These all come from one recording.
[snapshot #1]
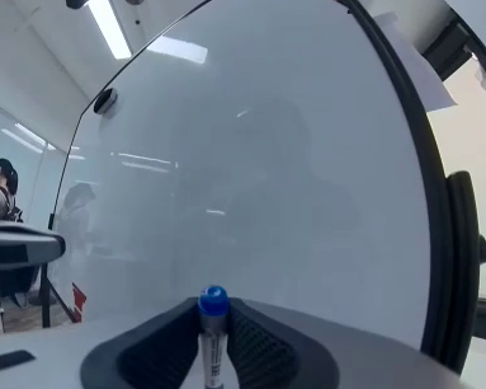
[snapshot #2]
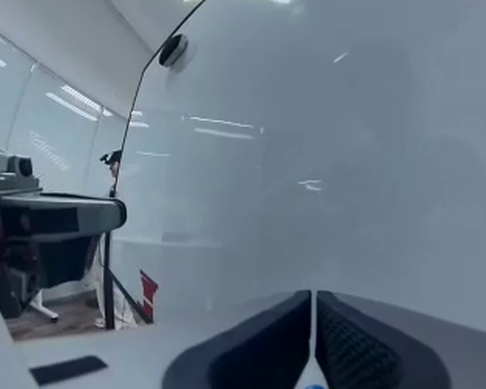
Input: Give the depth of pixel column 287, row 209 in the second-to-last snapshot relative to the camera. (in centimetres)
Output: 18.2 cm
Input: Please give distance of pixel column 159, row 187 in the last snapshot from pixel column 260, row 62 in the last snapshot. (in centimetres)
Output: 35.2 cm
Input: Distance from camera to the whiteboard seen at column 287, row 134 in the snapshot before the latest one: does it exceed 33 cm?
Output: no
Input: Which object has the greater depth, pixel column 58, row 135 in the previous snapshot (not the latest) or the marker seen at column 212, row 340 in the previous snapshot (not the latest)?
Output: pixel column 58, row 135 in the previous snapshot (not the latest)
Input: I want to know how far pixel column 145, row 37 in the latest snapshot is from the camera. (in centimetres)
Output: 308.7 cm
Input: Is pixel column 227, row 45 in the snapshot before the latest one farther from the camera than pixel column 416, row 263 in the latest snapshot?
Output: yes
